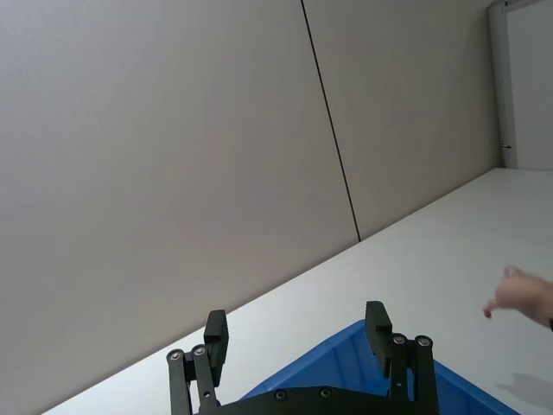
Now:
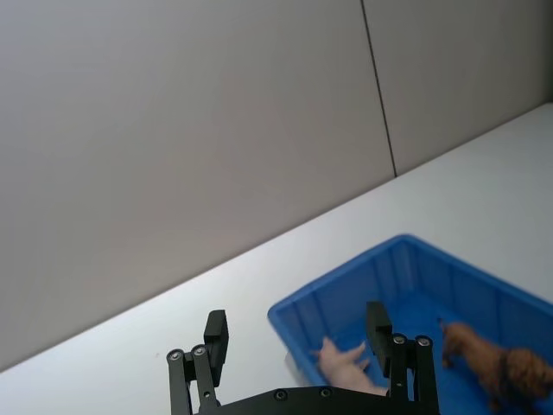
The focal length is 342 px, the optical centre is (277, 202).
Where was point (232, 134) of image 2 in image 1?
[189, 203]
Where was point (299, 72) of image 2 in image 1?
[259, 141]
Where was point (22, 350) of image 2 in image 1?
out of view
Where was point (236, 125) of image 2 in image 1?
[193, 194]
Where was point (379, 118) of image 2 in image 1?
[340, 183]
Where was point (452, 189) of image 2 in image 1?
[414, 256]
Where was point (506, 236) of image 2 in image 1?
[470, 311]
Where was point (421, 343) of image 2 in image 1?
on the gripper
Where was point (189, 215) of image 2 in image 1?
[140, 291]
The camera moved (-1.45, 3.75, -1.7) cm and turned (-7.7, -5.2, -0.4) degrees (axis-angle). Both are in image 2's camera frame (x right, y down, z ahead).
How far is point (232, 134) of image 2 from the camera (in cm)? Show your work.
Match in image 1: (189, 203)
Lens distortion: small
With the camera's turn undone = (189, 203) rotated by (7.7, 5.2, 0.4) degrees = (221, 157)
Parallax in y = 157 - 134 = 23 px
Pixels from centre = 157 - 202 = -45 px
Depth = (focal length · move down - pixels from centre · move ahead) / parallax = (342 · 3.75 - (-45) · (-1.7)) / 23 = (1282.5 - 76.5) / 23 = 1206 / 23 = 52.4 cm
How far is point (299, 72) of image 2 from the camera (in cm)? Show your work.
Match in image 1: (259, 141)
Lens distortion: small
With the camera's turn undone = (259, 141) rotated by (7.7, 5.2, 0.4) degrees = (291, 92)
Parallax in y = 92 - 72 = 20 px
Pixels from centre = 92 - 202 = -110 px
Depth = (focal length · move down - pixels from centre · move ahead) / parallax = (342 · 3.75 - (-110) · (-1.7)) / 20 = (1282.5 - 187) / 20 = 1095.5 / 20 = 54.8 cm
